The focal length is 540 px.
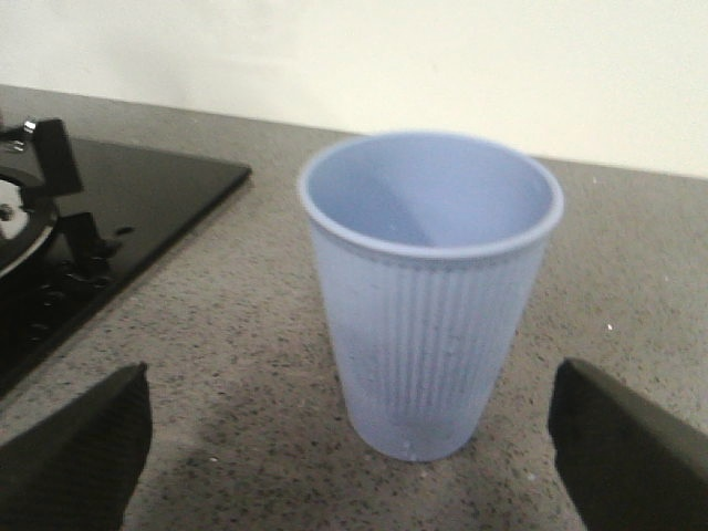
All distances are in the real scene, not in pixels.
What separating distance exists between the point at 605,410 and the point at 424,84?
379 mm

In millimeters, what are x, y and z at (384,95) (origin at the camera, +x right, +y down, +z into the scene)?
(22, -132, 454)

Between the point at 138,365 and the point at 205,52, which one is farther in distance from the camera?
the point at 205,52

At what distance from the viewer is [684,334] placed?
27.3 centimetres

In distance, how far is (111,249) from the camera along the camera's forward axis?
31.9cm

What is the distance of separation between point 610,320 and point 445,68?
0.238 meters

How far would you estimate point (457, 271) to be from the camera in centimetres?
14.4

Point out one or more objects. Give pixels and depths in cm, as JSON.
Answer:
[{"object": "light blue ribbed cup", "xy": [427, 299], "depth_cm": 15.2}]

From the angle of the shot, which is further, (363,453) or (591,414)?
(363,453)

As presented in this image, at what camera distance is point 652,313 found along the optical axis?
0.286 metres

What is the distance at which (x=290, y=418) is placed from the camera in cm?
22.8

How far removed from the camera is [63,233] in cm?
33.3

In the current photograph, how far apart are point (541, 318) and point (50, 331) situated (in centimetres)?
24.3

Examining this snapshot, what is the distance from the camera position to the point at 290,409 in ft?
0.760

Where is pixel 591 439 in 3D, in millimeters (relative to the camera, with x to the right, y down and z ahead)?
(43, 34, 100)

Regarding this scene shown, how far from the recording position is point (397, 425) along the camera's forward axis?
19.6 centimetres

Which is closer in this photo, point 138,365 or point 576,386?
point 576,386

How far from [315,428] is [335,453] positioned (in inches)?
0.56
